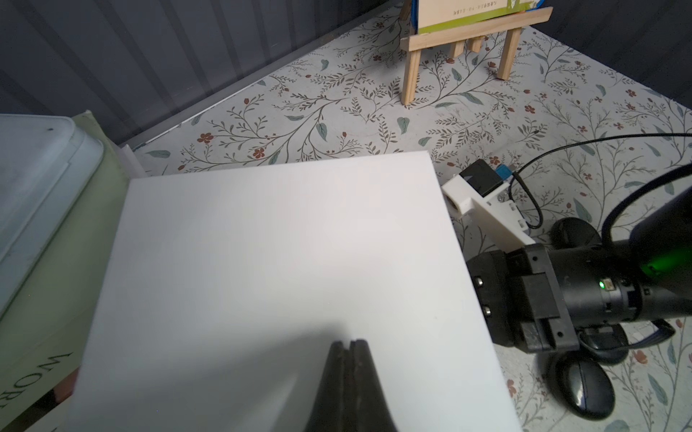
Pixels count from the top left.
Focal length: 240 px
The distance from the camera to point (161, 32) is 293 millimetres.
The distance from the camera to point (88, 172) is 176 millimetres.
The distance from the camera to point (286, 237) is 116 millimetres.
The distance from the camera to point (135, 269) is 106 millimetres.
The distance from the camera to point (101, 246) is 163 millimetres.
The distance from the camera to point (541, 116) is 372 millimetres.
